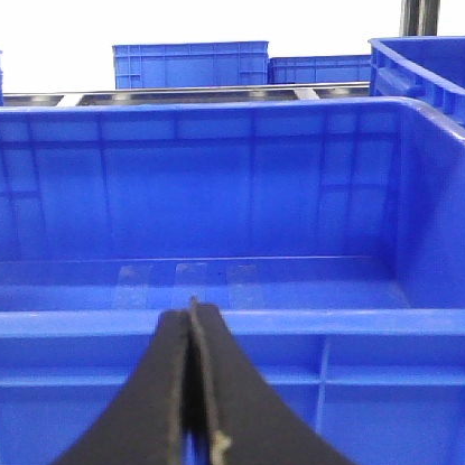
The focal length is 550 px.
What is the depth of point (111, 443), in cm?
6.9
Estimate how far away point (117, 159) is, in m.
0.513
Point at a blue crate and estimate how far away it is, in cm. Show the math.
Pixel: (196, 64)
Endpoints: (116, 67), (267, 63)
Size in the image = √((267 - 116)² + (67 - 63)²) = 151 px
Physical size ≈ 42.2 cm
Depth = focal length × physical size / size in the image = 550 × 42.2 / 151 = 153.7 cm
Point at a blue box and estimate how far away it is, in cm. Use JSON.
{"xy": [9, 250], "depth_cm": 55.5}
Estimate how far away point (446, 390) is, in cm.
22.2
